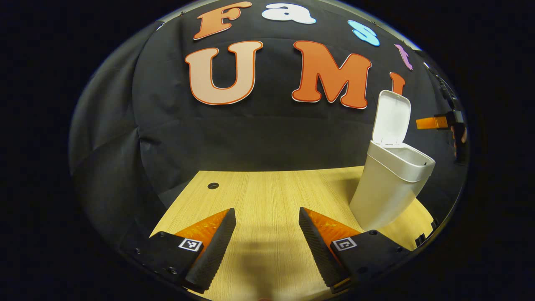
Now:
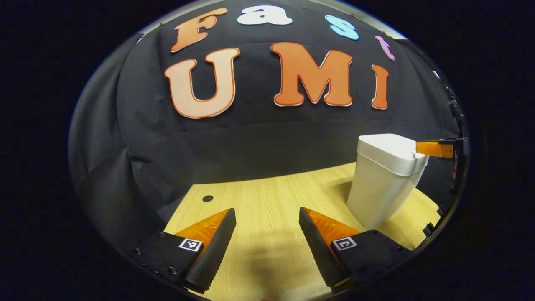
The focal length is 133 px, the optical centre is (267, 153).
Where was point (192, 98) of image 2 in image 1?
[210, 85]
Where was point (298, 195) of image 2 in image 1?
[303, 191]
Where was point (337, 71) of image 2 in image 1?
[356, 74]
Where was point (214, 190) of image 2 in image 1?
[220, 177]
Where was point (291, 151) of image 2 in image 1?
[302, 146]
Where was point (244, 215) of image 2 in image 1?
[248, 206]
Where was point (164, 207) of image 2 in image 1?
[167, 191]
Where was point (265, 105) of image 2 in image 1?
[282, 99]
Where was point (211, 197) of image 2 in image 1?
[217, 185]
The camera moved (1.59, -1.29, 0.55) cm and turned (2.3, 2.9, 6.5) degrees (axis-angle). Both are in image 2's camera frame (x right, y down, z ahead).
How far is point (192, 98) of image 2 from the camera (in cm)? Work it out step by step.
Same point in image 1: (210, 85)
Lens distortion: too large to triangulate
Estimated depth ~ 38.9 cm
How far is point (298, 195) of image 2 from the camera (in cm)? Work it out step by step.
Same point in image 1: (303, 191)
Lens distortion: too large to triangulate
Estimated depth ~ 49.2 cm
